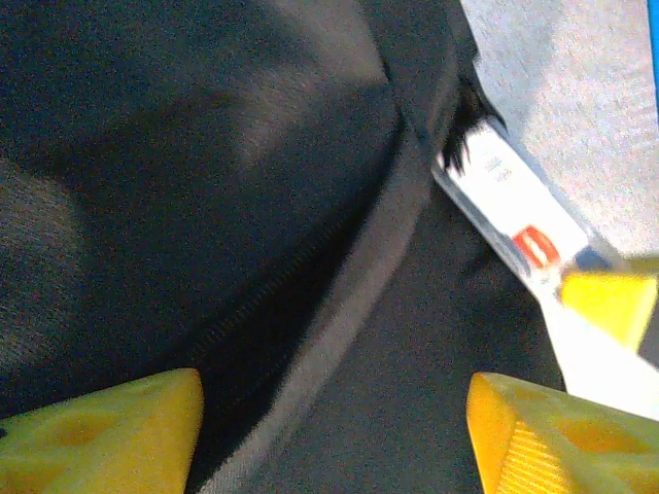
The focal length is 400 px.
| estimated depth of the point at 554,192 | 19.4 cm. |
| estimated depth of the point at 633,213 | 44.7 cm. |
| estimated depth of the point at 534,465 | 6.5 cm. |
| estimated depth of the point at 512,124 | 31.9 cm. |
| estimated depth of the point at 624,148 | 44.0 cm. |
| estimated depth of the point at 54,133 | 7.5 cm. |
